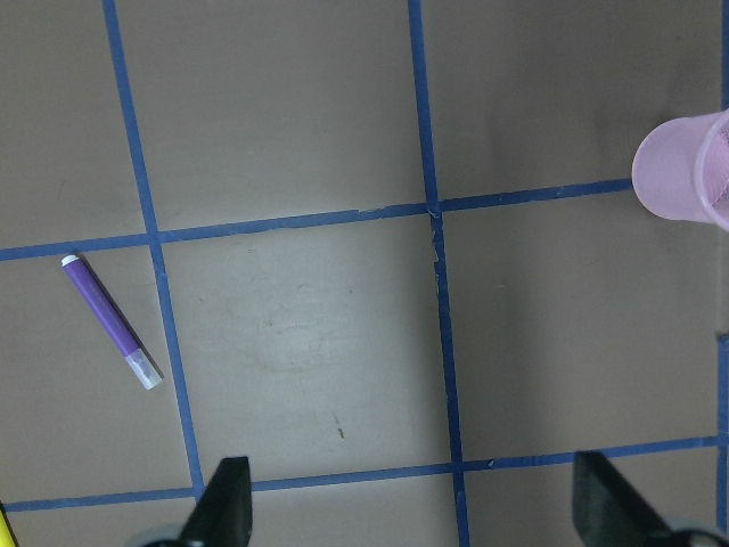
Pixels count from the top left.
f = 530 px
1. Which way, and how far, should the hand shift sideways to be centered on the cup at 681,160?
Right: 198 millimeters
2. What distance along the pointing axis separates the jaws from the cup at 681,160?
212 millimeters
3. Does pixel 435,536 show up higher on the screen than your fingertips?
No
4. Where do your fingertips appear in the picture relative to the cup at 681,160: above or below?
Below
